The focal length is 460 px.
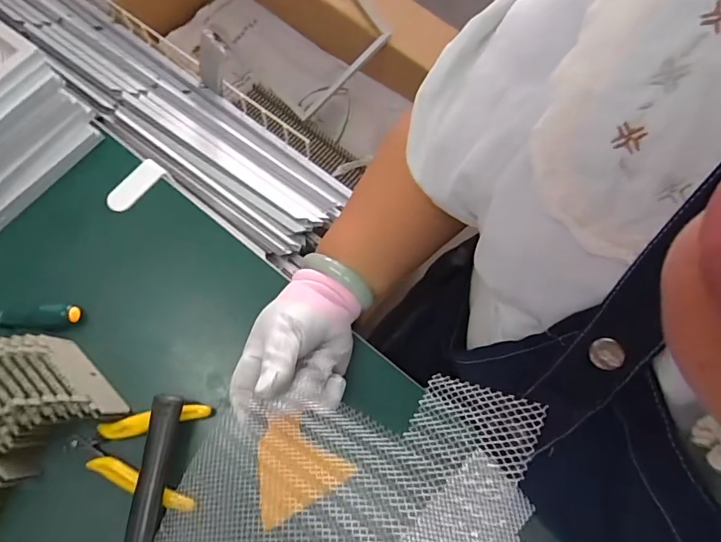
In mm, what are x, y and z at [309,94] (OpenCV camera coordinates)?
(-97, -333, 869)

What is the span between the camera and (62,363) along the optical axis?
1.186 feet

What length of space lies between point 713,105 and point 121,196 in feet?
1.502

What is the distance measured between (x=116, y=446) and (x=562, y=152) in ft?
1.283

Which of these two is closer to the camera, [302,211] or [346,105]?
[302,211]

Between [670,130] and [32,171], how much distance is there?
521mm

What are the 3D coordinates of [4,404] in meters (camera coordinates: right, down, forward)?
(-0.267, 0.100, 0.344)

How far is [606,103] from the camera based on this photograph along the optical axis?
0.174 m

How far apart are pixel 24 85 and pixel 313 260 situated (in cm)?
28.9

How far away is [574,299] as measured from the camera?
216 millimetres

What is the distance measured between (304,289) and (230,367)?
0.272 meters

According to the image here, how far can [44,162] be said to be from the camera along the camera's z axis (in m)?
0.453

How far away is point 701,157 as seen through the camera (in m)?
0.164

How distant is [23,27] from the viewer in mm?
688

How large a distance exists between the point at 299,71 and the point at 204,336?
562mm

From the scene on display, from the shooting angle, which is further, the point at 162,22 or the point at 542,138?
the point at 162,22

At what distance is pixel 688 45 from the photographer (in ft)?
0.515

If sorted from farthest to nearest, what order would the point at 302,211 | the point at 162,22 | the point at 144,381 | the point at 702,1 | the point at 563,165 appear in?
the point at 162,22 → the point at 302,211 → the point at 144,381 → the point at 563,165 → the point at 702,1

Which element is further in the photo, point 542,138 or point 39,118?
point 39,118

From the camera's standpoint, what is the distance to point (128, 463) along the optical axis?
0.375 m

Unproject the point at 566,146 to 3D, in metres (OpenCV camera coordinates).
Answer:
(0.084, -0.051, 0.188)

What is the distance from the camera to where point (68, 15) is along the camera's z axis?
729 millimetres

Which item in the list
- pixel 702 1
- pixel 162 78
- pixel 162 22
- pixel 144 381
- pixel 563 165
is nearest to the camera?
pixel 702 1
